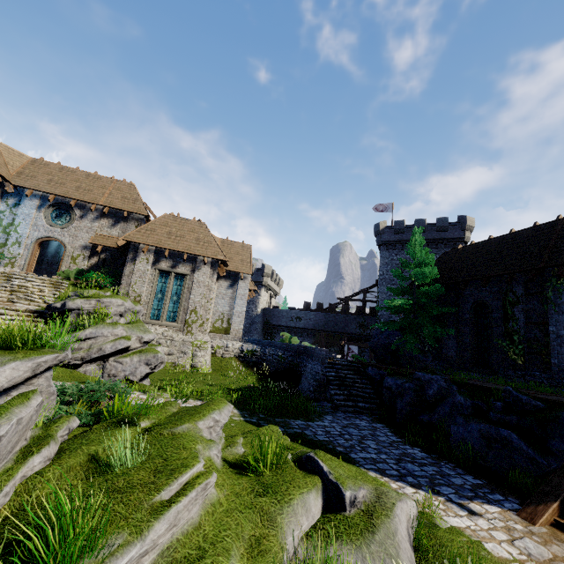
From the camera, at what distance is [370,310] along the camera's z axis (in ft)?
134

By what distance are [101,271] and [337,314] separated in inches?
1197

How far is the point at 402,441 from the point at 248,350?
1302cm

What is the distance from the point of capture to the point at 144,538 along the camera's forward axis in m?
3.18

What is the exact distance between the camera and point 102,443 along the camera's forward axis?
14.6 feet

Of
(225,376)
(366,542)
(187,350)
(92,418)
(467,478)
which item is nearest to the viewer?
(366,542)

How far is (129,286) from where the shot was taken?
18500 mm

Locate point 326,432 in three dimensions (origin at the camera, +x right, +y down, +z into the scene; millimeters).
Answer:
(1491, 5033, 9445)

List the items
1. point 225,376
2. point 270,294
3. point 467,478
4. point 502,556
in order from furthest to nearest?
point 270,294
point 225,376
point 467,478
point 502,556

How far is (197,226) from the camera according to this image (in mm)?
21922

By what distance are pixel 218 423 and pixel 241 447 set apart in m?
0.75

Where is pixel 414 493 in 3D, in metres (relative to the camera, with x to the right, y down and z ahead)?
(2.81, 4.49, 5.97)

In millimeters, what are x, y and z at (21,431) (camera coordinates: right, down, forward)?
(-3852, 2210, 4172)

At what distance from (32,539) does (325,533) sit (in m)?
3.67

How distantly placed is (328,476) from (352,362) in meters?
12.8

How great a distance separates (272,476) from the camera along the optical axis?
514cm

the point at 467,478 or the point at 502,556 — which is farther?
the point at 467,478

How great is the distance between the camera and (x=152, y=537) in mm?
3236

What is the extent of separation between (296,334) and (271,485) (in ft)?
128

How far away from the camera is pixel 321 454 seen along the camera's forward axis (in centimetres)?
585

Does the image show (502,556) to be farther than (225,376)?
No

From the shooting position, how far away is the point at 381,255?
39.2m

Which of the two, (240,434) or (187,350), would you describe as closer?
(240,434)
